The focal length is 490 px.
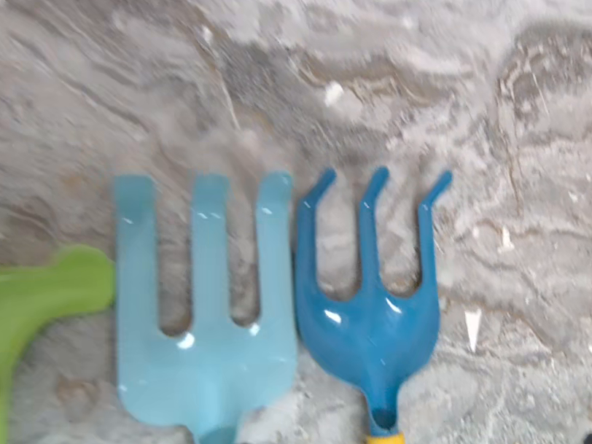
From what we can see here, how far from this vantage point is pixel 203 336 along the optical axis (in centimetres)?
20.9

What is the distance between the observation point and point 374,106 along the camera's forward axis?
24.5 centimetres

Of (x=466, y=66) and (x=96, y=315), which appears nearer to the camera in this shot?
(x=96, y=315)

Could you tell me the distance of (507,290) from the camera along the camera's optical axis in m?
0.246

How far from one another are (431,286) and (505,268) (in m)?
0.048

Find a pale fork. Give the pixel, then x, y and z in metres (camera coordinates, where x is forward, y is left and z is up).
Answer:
(200, 310), at (0.211, 0.034, -0.032)

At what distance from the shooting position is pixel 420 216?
0.238 m

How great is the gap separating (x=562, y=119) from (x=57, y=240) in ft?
0.860

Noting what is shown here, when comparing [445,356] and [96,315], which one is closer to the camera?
[96,315]

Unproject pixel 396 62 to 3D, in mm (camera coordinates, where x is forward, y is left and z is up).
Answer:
(251, -54, 79)

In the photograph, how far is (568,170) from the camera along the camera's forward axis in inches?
10.46

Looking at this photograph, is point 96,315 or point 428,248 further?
point 428,248

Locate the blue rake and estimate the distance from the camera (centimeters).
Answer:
(372, 310), 22.2 centimeters

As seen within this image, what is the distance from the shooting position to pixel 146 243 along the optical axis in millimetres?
213

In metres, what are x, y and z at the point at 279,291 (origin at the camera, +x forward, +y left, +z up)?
(0.219, 0.004, -0.027)

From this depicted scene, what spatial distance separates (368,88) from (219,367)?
137 mm

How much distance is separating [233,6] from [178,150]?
7.0 centimetres

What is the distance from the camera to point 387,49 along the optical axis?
0.251 metres

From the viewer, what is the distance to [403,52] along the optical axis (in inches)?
9.95
